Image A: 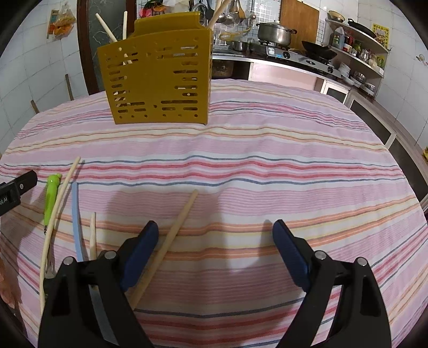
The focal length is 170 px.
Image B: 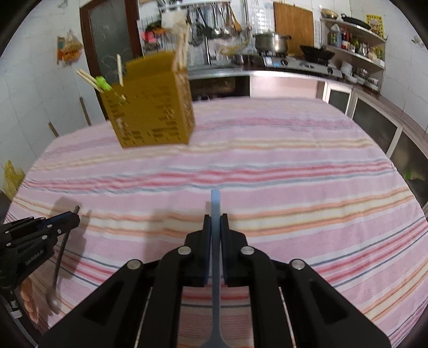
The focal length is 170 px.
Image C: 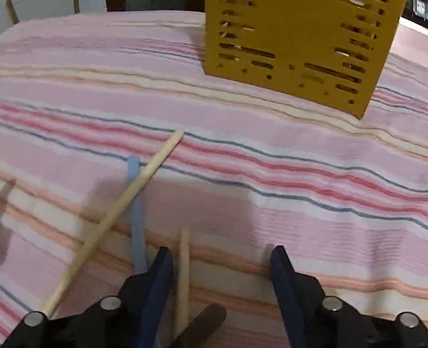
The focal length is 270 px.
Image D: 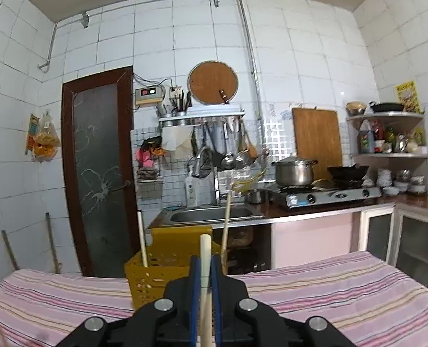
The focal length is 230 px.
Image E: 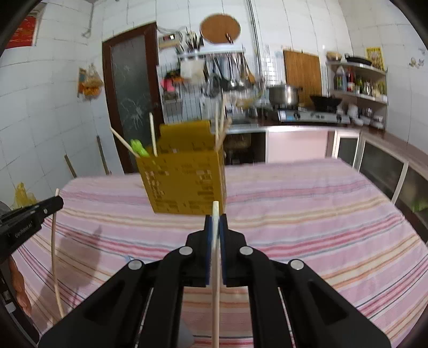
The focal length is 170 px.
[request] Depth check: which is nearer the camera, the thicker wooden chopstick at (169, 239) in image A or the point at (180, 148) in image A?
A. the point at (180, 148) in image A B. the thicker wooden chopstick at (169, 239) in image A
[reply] B
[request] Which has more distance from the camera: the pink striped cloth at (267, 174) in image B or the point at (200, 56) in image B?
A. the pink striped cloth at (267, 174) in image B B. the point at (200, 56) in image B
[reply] B
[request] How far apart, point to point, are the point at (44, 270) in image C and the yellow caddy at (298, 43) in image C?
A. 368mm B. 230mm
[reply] B
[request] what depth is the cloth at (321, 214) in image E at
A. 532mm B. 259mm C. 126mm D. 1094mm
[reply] B
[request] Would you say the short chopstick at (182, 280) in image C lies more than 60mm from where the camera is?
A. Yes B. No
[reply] A
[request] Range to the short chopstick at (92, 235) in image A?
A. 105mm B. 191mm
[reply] A
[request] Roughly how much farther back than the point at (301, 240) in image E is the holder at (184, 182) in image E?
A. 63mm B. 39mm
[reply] A
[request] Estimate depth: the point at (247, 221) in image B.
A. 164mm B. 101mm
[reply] A
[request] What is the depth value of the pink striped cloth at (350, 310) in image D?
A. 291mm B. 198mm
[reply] A
